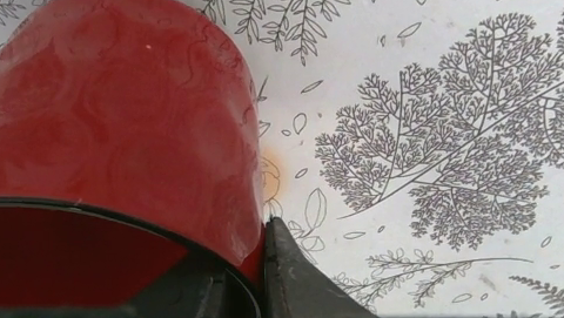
Tell me how far into the scene the spot at <461, 183> sits, measured from the camera. Answer in cm. A rough figure will do.

19 centimetres

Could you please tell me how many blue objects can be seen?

There are no blue objects in view.

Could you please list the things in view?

In view are a large, rounded red object with a dark rim, part of a black gripper, and a white surface printed with leaves and branches.

For this photo, is the spot at <94, 133> or the spot at <487, 202> closer to the camera?

the spot at <94, 133>

Straight-line distance, the spot at <295, 14> to the spot at <304, 223>? Answer in cm. A rough figure will do.

9 centimetres

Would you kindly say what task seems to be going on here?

A gripper seems to be grasping or handling a red object by its rim.

How far apart, point to point, are the spot at <94, 133> and the spot at <487, 202>? Answer in cm. A rough figure will do.

15 centimetres

